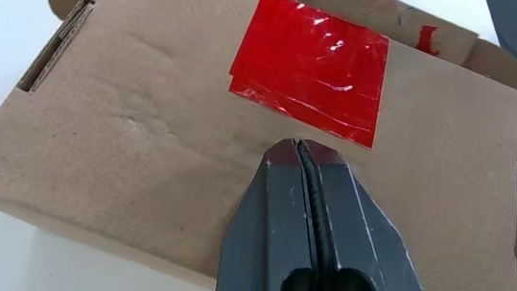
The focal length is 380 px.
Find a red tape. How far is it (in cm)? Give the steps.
Position in the image: (307, 64)
Edges: (243, 38), (380, 93)
Size in pixels = sqrt((380 - 243)^2 + (93 - 38)^2) = 148 px
True size ≈ 4.7 cm
Depth = focal length * true size / size in pixels = 380 * 4.7 / 148 = 12.1 cm
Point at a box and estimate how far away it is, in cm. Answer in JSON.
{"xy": [122, 146], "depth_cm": 9.7}
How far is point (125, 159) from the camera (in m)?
0.096
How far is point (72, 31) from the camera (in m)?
0.108
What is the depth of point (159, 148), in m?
0.099
